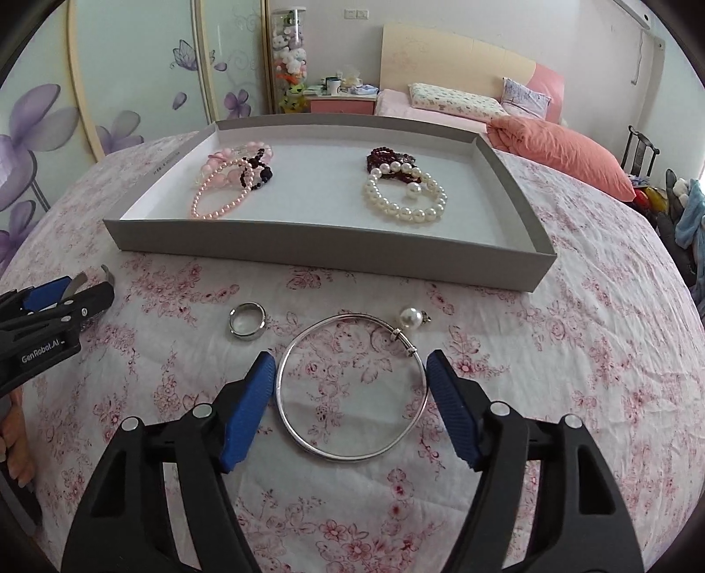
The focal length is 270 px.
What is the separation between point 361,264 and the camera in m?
0.15

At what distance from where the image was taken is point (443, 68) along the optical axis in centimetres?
142.2

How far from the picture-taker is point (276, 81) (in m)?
1.59

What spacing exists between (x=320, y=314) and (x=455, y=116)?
170.7 cm

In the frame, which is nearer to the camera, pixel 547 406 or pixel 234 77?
pixel 547 406

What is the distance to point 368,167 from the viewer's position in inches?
9.29

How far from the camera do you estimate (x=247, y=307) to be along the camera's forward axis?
5.60 inches

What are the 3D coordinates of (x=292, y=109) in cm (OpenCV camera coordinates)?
(-45.2, -134.2, 171.2)

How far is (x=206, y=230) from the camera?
142 mm

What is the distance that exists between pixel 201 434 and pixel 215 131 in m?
0.35

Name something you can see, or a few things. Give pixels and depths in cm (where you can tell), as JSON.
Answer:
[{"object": "silver ring", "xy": [247, 326]}, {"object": "pearl", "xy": [408, 316], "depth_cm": 13.3}, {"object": "thin silver bangle", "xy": [304, 434]}, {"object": "grey tray", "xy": [326, 249], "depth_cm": 14.6}]

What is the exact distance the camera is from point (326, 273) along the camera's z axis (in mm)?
160

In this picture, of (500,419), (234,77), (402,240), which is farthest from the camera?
(234,77)

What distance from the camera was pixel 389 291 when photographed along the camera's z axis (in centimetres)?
15.3

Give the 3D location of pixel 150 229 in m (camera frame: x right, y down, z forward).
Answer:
(-0.138, -0.039, 0.146)

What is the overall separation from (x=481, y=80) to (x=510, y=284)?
2164mm

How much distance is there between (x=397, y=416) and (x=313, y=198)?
0.554 feet
